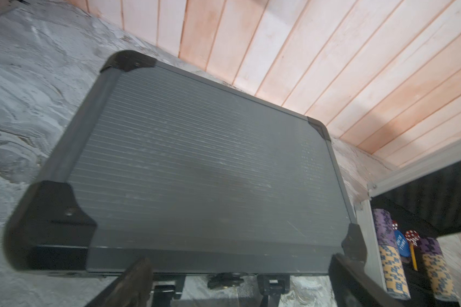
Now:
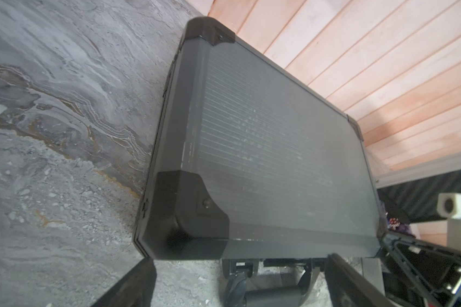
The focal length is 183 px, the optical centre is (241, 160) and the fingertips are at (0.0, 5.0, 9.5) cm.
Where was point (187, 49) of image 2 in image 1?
[99, 78]
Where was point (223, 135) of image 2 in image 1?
[114, 146]
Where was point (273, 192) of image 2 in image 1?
[171, 198]
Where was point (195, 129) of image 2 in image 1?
[78, 143]
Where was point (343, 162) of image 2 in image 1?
[293, 164]
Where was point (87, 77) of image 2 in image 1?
[46, 116]
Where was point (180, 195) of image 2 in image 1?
[35, 204]
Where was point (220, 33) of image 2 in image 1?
[137, 61]
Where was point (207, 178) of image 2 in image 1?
[79, 187]
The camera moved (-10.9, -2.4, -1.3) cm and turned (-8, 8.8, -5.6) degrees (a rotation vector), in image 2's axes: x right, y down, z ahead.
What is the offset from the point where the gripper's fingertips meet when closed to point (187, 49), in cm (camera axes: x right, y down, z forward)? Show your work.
Match in image 1: (99, 78)
Lens distortion: small
Without the rotation = (99, 78) rotated by (8, -8.8, 5.6) degrees = (43, 10)
Shift in x = 43 - 187 = -144 px
Pixels from centre = 43 - 241 = -198 px
Depth = (focal length · move right - pixels from centre · move ahead) / shift = (183 · (-10.9) - (-198) · (-1.3)) / (-144) = (-1994.7 - 257.4) / (-144) = -2252.1 / (-144) = 15.6 cm
Right of the camera ≈ -4.6 cm
Down from the camera ≈ -8.9 cm
From the fingertips = (right, down, depth) - fingertips = (-4.6, -8.9, 15.6) - (0.0, 5.0, 9.5) = (-4.6, -13.9, 6.1) cm
Would the fingertips close on that exact spot? no
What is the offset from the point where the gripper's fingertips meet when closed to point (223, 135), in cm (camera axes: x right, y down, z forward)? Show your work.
Match in image 1: (114, 146)
Lens distortion: small
Without the rotation = (114, 146) rotated by (8, -8.8, 5.6) degrees = (66, 100)
Shift in x = 66 - 223 = -157 px
Pixels from centre = 66 - 241 = -175 px
Depth = (focal length · move right - pixels from centre · move ahead) / shift = (183 · (-10.9) - (-175) · (-1.3)) / (-157) = (-1994.7 - 227.5) / (-157) = -2222.2 / (-157) = 14.2 cm
Right of the camera = (x - centre x) · depth / focal length = (223 - 241) · 14.2 / 183 = -1.4 cm
Down from the camera = (y - centre y) · depth / focal length = (135 - 160) · 14.2 / 183 = -1.9 cm
From the fingertips = (right, down, depth) - fingertips = (-1.4, -1.9, 14.2) - (0.0, 5.0, 9.5) = (-1.4, -6.9, 4.7) cm
Would the fingertips close on that exact spot? no
